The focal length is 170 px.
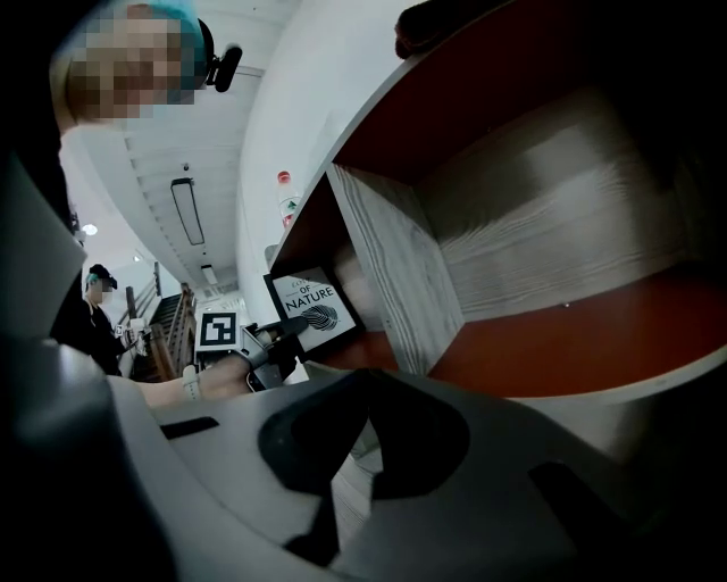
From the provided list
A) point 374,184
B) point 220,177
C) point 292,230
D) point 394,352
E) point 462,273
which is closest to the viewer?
point 394,352

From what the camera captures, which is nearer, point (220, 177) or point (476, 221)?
point (476, 221)

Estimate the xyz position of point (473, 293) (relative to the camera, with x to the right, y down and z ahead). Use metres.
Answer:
(0.133, 0.009, 0.195)

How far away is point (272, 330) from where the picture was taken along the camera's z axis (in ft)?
0.855

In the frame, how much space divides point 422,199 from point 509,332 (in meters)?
0.191

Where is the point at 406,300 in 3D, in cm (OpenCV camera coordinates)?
(3.3, 1.2, 14.1)

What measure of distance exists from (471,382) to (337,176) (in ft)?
0.628

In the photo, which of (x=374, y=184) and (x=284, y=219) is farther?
(x=284, y=219)

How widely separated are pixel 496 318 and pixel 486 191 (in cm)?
14.9

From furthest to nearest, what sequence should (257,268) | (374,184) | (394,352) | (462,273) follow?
(257,268)
(462,273)
(374,184)
(394,352)

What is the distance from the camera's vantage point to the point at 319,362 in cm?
27.2

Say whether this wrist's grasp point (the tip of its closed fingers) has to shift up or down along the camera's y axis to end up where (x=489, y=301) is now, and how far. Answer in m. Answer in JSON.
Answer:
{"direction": "up", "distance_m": 0.035}

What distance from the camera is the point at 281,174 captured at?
36.6 cm

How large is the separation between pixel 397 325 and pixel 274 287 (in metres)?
0.304

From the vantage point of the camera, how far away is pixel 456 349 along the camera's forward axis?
156 mm

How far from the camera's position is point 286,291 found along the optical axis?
0.346m

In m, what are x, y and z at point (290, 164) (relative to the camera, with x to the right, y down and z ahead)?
(-0.248, -0.399, 0.464)

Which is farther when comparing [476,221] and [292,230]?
[292,230]

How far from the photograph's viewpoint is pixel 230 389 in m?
0.178

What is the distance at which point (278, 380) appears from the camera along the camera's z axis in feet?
0.745

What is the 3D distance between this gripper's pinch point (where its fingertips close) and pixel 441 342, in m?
0.098

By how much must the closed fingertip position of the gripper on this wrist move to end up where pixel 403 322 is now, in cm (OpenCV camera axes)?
(3.7, -2.5, 2.6)

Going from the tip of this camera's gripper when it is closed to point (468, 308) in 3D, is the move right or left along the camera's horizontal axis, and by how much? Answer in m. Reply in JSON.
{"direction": "right", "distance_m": 0.139}

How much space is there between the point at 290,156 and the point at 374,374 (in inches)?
25.57

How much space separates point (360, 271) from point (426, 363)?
235mm

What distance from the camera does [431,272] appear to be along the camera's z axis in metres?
0.180

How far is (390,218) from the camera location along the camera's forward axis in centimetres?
15.9
